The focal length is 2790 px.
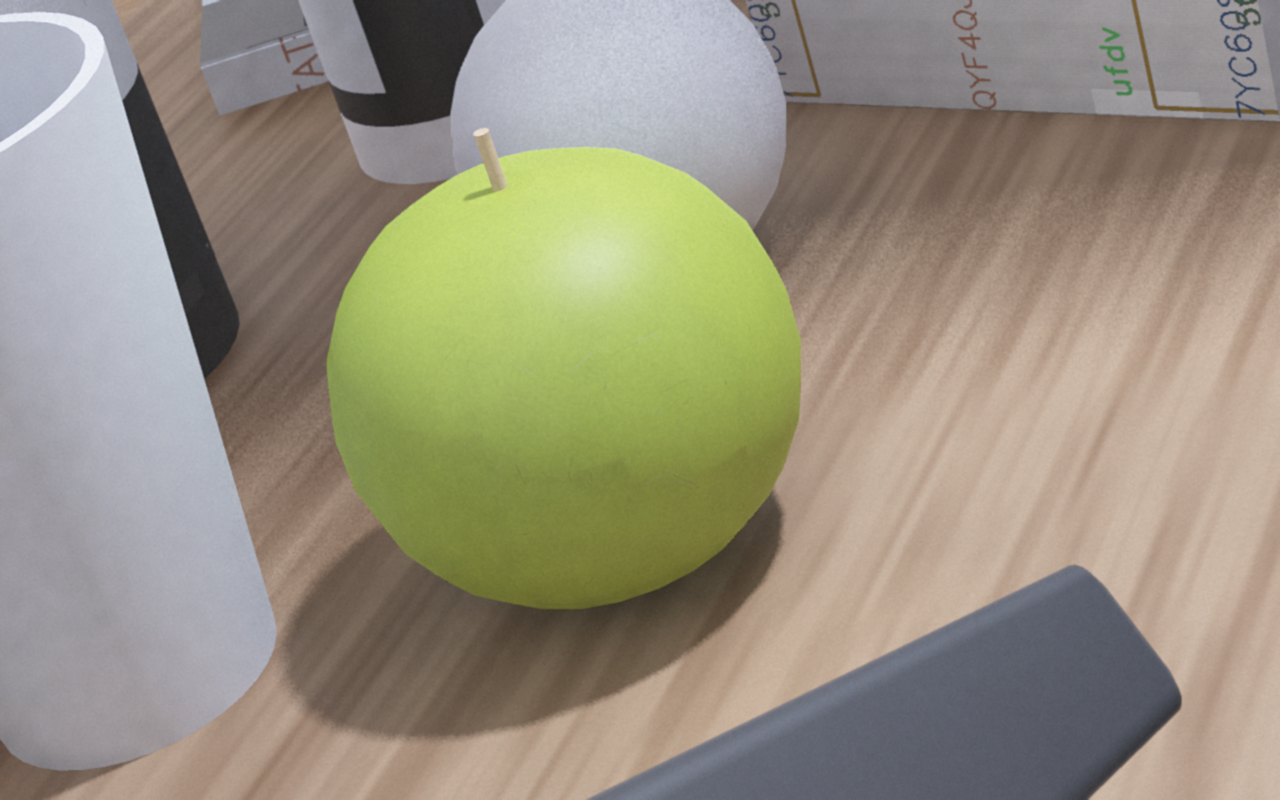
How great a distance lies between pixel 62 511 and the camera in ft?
1.454

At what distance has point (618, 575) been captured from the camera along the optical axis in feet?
1.460

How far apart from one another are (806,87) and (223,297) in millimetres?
136

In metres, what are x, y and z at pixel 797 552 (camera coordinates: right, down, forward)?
(0.026, 0.026, 0.468)

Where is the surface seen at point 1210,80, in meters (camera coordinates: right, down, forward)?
(0.113, -0.063, 0.552)

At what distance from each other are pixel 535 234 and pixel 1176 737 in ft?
0.408

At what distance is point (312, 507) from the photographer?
52.8cm

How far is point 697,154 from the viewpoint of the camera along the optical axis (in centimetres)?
52.4

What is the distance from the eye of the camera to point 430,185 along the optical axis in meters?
0.639

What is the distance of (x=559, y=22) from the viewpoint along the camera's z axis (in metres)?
0.527

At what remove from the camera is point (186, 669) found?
46.8 cm

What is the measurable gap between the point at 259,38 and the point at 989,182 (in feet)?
0.748

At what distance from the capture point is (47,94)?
468 millimetres

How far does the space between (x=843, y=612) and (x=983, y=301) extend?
9.5cm

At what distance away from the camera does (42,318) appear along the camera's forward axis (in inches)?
16.83

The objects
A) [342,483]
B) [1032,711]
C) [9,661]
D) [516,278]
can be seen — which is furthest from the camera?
[342,483]

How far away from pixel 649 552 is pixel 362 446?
49 mm

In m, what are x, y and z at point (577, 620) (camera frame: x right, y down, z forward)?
(-0.011, 0.037, 0.470)

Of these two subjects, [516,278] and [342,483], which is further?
[342,483]

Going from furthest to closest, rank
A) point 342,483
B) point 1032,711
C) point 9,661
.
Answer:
point 342,483 > point 9,661 > point 1032,711

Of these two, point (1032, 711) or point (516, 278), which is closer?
point (1032, 711)

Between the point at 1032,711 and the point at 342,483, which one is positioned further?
the point at 342,483

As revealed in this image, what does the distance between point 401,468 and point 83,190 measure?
65 mm
